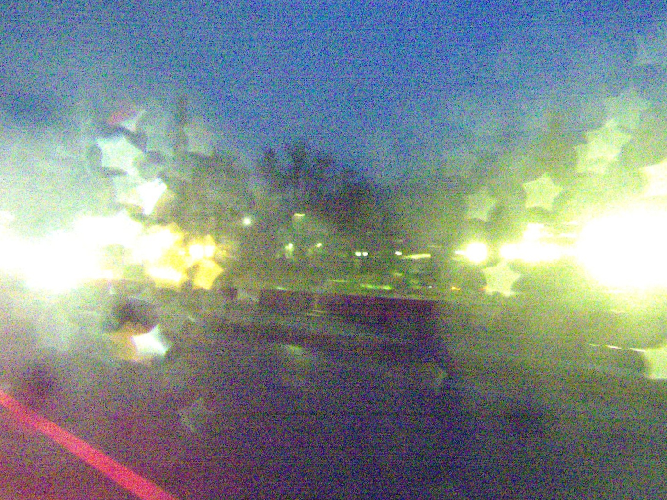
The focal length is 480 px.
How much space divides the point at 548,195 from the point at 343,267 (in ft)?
62.1

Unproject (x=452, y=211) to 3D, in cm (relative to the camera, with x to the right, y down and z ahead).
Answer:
(1305, -407, 5179)

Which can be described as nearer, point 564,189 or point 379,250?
point 564,189

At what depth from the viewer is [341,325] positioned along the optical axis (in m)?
19.9

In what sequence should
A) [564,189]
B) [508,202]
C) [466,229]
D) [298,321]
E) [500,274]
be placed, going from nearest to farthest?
[298,321], [564,189], [508,202], [466,229], [500,274]

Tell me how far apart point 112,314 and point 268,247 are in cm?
3892

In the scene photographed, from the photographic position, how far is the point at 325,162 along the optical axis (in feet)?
249

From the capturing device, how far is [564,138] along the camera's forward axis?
3965 centimetres

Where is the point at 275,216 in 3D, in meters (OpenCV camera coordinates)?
(-8.10, -4.59, 67.42)

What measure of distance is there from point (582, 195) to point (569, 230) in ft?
9.83

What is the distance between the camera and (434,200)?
51203 millimetres

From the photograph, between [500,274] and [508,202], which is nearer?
[508,202]

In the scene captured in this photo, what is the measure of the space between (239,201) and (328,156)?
19.7m

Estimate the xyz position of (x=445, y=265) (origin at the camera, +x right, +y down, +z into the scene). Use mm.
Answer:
(11410, 1556, 48357)

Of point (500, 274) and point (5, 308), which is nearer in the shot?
point (5, 308)

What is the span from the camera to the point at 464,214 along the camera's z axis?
50678mm

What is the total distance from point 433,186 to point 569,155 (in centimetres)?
1445

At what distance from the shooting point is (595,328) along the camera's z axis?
537 cm

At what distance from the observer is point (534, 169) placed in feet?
134

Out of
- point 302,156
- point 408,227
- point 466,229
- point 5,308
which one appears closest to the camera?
point 5,308

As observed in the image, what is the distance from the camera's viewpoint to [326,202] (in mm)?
75572

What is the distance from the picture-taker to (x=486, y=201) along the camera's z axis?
45.1m

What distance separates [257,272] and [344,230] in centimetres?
1564
